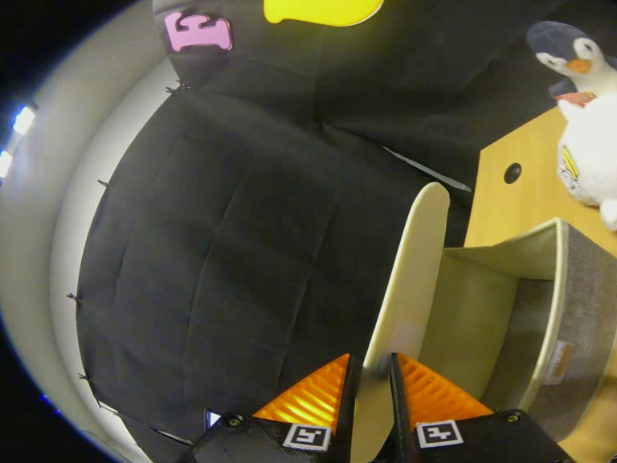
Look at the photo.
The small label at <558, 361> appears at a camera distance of 96 mm.
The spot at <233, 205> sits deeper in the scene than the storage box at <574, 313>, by 825 mm.
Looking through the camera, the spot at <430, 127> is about 704 mm away.
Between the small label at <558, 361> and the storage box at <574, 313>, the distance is 44 mm.
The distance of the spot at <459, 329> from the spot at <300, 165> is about 845 mm.
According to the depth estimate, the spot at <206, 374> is 783 mm from the camera.
